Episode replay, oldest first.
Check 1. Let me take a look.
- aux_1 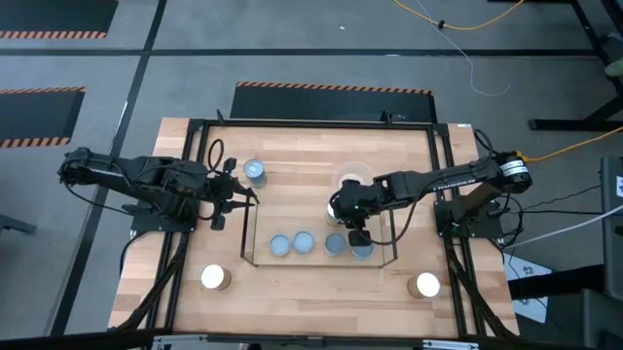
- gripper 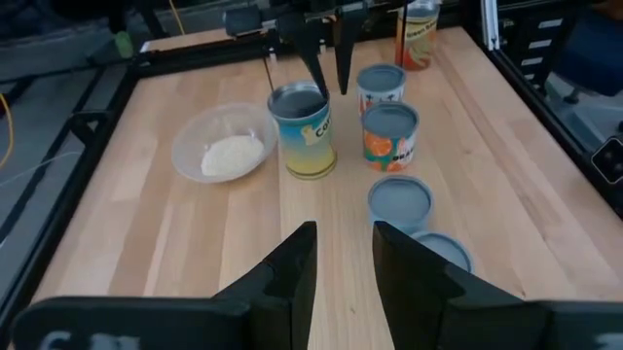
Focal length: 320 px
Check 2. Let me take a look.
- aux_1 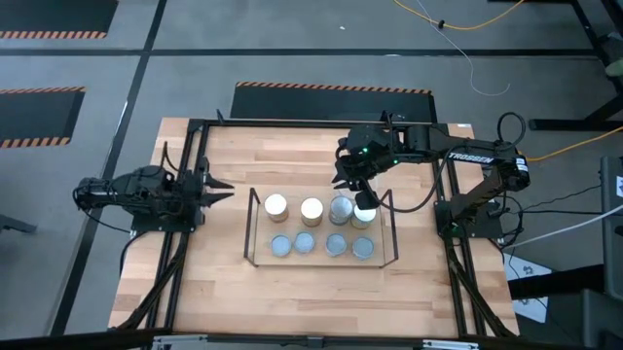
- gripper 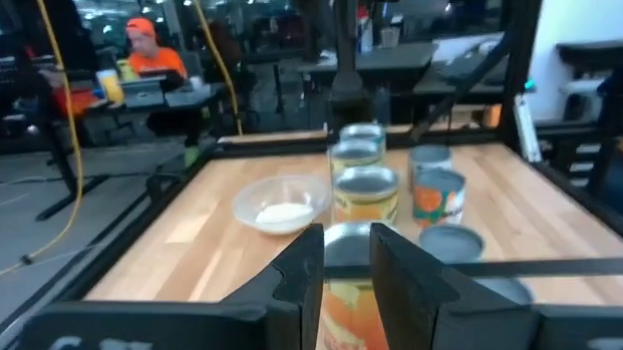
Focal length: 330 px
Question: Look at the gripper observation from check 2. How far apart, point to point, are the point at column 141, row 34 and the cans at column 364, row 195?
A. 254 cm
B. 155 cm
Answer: A

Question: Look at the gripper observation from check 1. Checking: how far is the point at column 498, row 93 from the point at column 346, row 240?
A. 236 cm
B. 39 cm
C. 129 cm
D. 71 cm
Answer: B

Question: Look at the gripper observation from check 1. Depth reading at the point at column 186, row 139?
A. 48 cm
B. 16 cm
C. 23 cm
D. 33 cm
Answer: A

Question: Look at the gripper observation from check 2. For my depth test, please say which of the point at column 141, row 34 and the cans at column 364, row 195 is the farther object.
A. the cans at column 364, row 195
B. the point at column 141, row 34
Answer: B

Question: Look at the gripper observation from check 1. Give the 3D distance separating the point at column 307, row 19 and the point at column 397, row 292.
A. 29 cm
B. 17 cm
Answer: A

